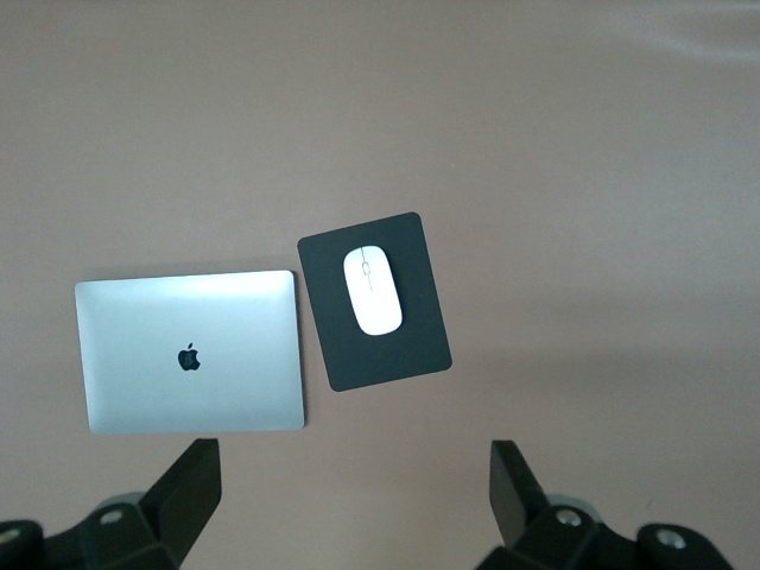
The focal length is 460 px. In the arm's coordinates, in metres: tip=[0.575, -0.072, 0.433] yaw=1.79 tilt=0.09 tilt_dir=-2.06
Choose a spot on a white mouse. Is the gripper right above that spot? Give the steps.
White mouse: at (371, 284)
Spot straight below the gripper: (399, 327)
Error right in the image ≈ -0.034 m
Error up in the image ≈ 0.057 m
Image right, in the arm's axes = (cos(yaw), sin(yaw)) = (cos(1.79), sin(1.79)) = (-0.217, 0.976)
Image up, in the arm's axes = (-sin(yaw), cos(yaw)) = (-0.976, -0.217)
Move = error right × image right + error up × image up = -0.034 × (-0.217, 0.976) + 0.057 × (-0.976, -0.217) = (-0.048, -0.046) m
New position = tip + move = (0.575, -0.072) + (-0.048, -0.046) = (0.527, -0.118) m
Distance to move = √((-0.048)² + (-0.046)²) = 0.066 m
Lined up (within 0.02 m)? 0.066 ≥ 0.02, so no
